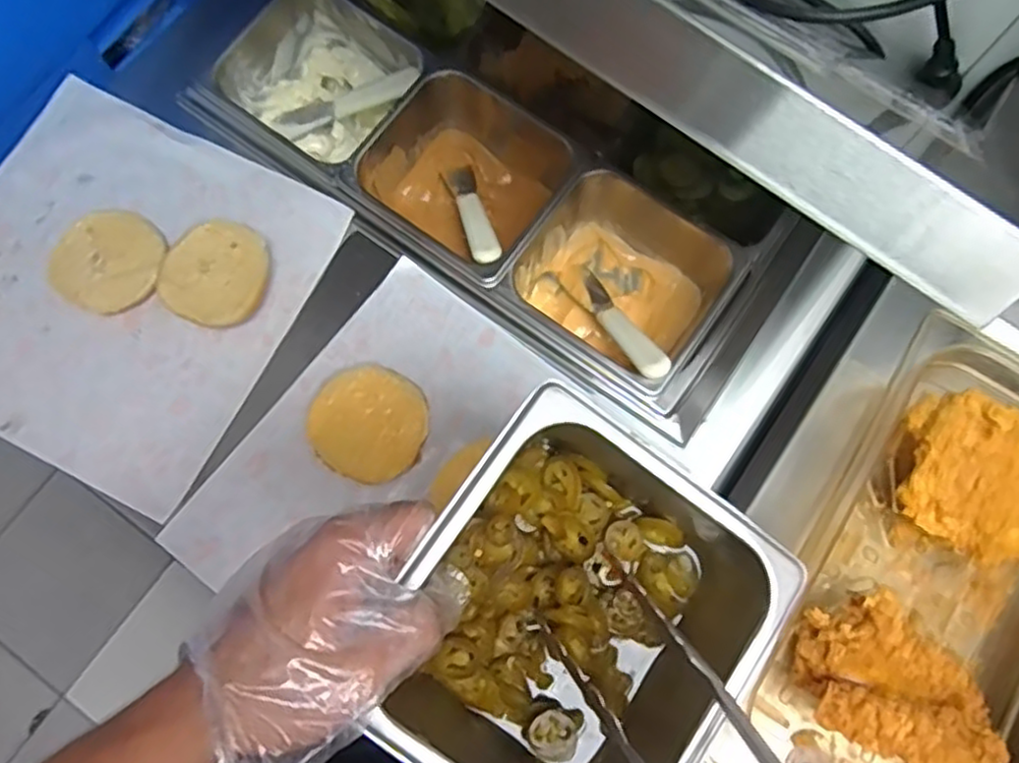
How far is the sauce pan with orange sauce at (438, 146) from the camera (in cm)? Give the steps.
Opposite edges: (388, 120), (534, 221)
Physical span ~ 16.7 cm
Span in pixels = sqrt((534 - 388)**2 + (221 - 120)**2) = 178 px
Focal length ~ 700 px
Distance = focal length * physical span / span in pixels = 700 * 16.7 / 178 = 65.7 cm
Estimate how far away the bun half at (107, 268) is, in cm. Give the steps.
Opposite edges: (48, 260), (163, 260)
Physical span ~ 9.7 cm
Span in pixels = 163 - 48 = 115 px
Distance = focal length * physical span / span in pixels = 700 * 9.7 / 115 = 59.0 cm
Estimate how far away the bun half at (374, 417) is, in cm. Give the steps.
Opposite edges: (305, 424), (429, 424)
Physical span ~ 10.2 cm
Span in pixels = 429 - 305 = 124 px
Distance = focal length * physical span / span in pixels = 700 * 10.2 / 124 = 57.6 cm
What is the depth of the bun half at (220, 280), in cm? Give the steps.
Opposite edges: (158, 274), (270, 273)
Physical span ~ 9.5 cm
Span in pixels = sqrt((270 - 158)**2 + (274 - 273)**2) = 112 px
Distance = focal length * physical span / span in pixels = 700 * 9.5 / 112 = 59.4 cm
